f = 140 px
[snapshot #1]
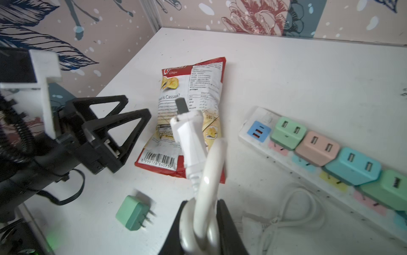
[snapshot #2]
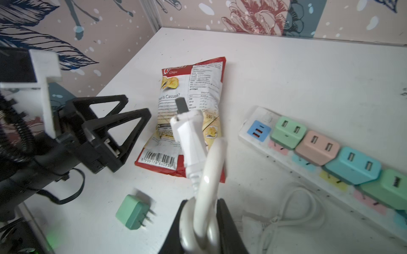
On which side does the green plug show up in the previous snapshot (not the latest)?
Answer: Left.
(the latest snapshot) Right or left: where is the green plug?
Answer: Left.
